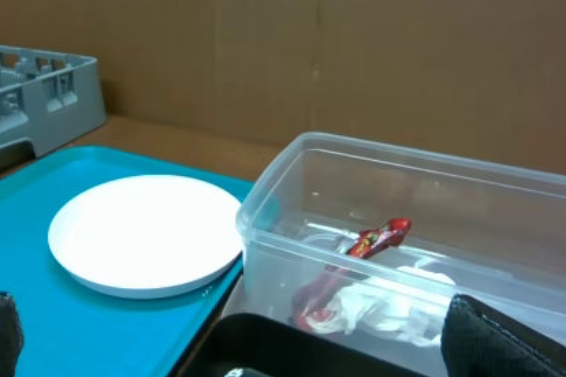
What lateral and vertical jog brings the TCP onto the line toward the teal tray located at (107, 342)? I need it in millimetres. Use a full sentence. For a straight-on approach to the teal tray, shift the end effector 89 mm left and 182 mm down.
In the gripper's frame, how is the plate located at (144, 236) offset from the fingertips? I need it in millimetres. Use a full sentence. Using the gripper's own axes, the move from the fingertips to the plate located at (144, 236) is 84 mm left, 175 mm down and 280 mm forward.
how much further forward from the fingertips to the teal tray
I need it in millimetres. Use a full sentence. The gripper's remaining advance to be level with the teal tray is 160 mm.
